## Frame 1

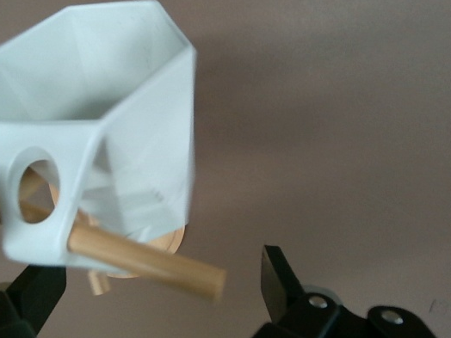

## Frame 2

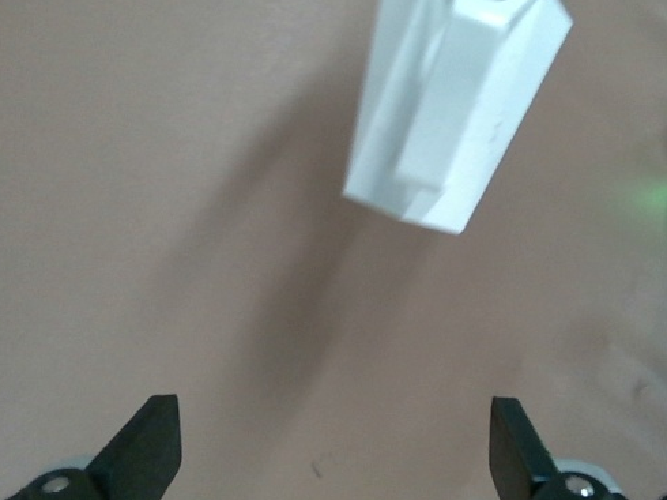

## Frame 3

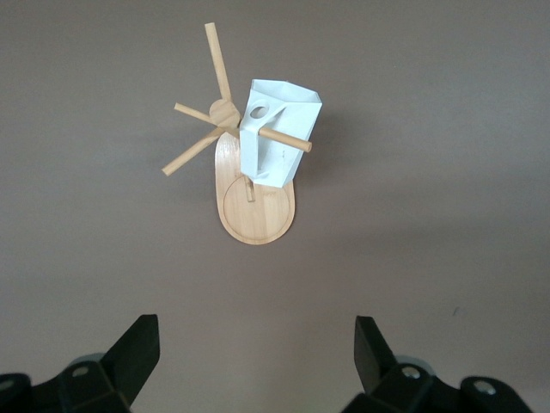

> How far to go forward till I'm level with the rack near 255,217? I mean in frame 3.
435 millimetres
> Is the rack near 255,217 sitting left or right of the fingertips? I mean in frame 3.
left
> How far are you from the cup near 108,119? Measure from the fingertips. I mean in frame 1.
92 millimetres
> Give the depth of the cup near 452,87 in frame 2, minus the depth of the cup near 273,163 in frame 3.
-125 millimetres
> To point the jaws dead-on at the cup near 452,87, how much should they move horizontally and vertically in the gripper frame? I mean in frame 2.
right: 49 millimetres, up: 120 millimetres
